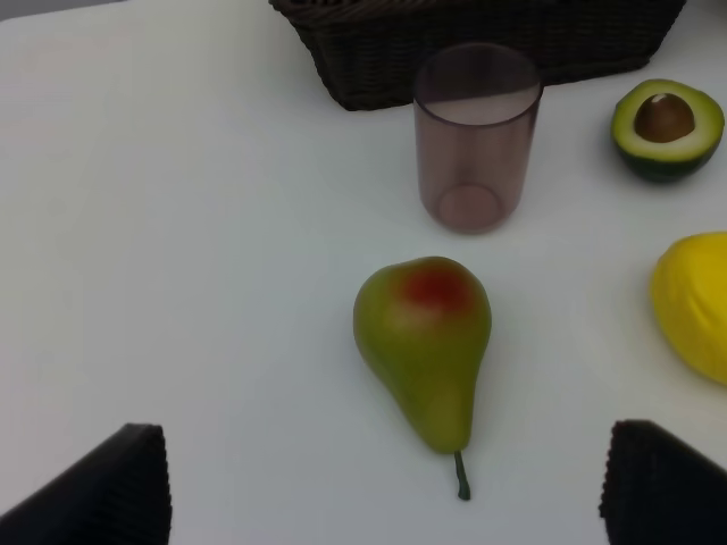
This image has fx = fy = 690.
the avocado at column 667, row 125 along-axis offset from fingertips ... 31.6 cm
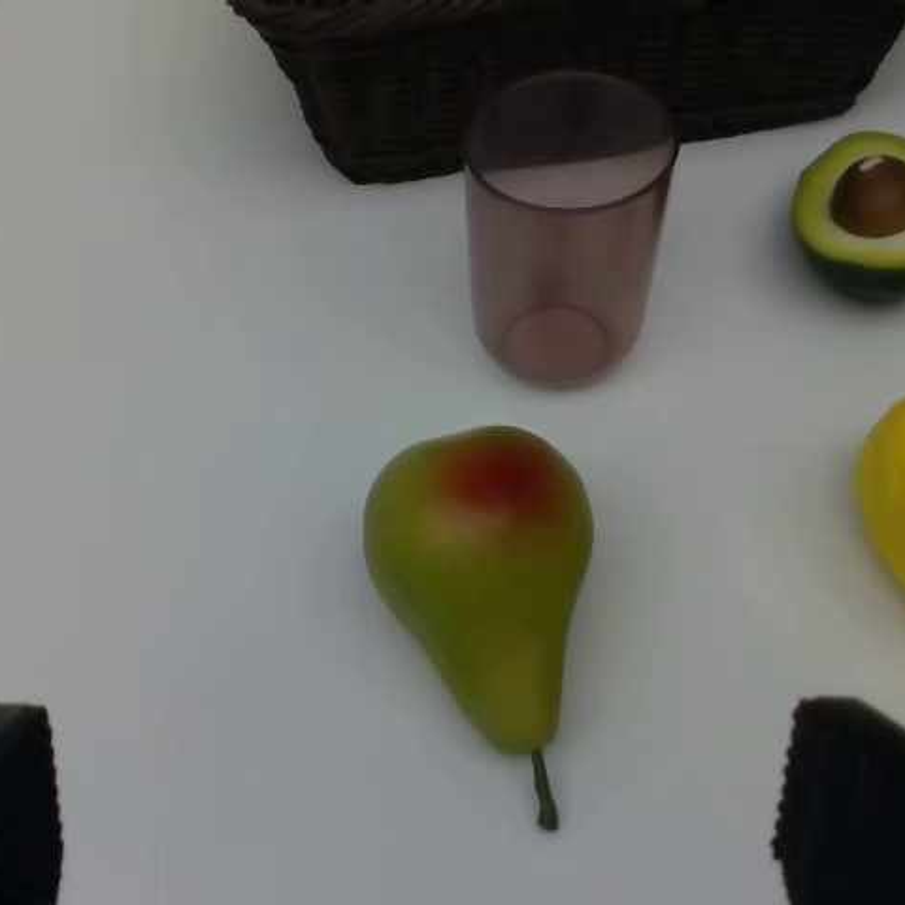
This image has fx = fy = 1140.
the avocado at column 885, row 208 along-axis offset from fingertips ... 31.6 cm
